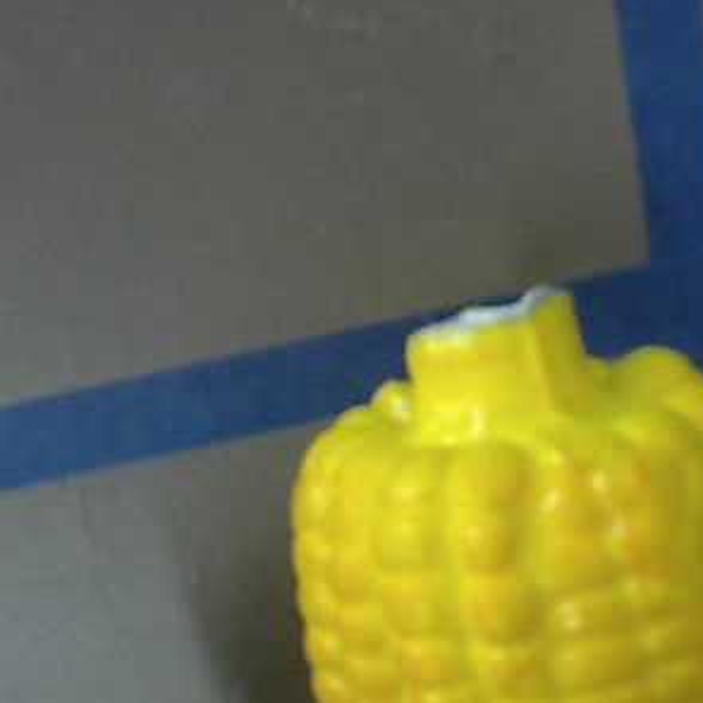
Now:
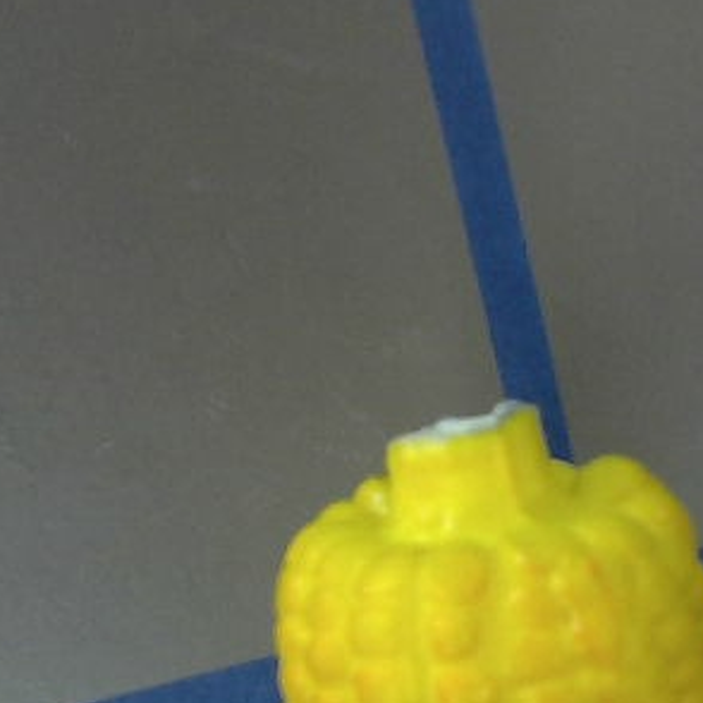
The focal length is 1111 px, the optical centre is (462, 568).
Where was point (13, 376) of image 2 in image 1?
out of view
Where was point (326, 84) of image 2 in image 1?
out of view
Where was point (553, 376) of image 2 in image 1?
out of view
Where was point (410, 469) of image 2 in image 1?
moved
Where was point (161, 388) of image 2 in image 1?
out of view
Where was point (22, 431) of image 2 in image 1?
out of view
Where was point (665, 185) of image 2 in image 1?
out of view
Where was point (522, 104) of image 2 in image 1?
out of view
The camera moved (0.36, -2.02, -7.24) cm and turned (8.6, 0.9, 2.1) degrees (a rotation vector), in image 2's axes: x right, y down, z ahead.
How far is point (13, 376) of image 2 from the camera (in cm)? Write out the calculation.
Match in image 1: out of view, so can't triangulate
Depth by eye ≈ 19.1 cm
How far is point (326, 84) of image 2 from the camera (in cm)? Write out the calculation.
Match in image 1: out of view, so can't triangulate
Depth by eye ≈ 18.7 cm
